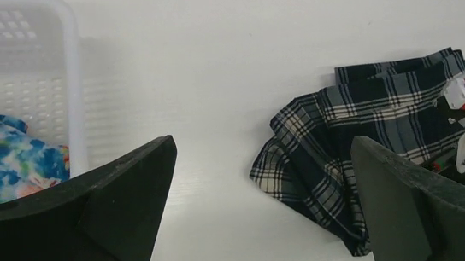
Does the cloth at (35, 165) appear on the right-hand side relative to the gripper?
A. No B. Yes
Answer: A
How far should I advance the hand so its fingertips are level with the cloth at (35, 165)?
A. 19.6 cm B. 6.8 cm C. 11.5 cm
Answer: B
